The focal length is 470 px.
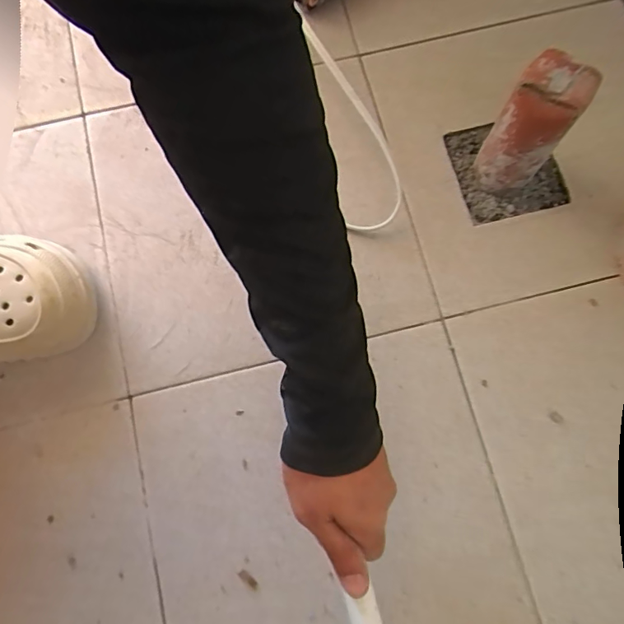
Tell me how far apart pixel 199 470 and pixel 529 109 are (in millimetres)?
405

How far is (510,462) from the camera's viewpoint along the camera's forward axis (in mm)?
413

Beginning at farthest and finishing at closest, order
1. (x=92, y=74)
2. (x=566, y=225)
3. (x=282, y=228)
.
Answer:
1. (x=92, y=74)
2. (x=566, y=225)
3. (x=282, y=228)

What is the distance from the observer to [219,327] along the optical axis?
0.442 m

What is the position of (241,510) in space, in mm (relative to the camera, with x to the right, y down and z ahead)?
(-61, 173, 408)

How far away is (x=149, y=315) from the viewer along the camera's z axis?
0.446 meters

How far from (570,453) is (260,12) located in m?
0.411

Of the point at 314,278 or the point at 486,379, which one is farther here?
the point at 486,379

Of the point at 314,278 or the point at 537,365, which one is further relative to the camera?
the point at 537,365

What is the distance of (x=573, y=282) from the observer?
17.58 inches

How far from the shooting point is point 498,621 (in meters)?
0.382

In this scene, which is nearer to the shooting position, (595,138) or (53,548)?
(53,548)

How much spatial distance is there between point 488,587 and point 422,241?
0.306 m

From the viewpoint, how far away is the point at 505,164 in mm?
424

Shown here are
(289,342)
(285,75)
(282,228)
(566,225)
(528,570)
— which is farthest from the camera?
(566,225)

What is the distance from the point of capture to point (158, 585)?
0.395 metres

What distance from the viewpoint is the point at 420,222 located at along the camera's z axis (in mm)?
459

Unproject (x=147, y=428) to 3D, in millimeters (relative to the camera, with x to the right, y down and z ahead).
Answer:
(-148, 105, 425)

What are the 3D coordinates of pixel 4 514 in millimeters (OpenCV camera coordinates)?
(-268, 177, 410)

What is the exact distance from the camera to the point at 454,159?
0.476 metres

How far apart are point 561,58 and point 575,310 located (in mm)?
219

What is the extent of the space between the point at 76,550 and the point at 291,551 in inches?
7.24

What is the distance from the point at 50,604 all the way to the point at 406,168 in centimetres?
50.5
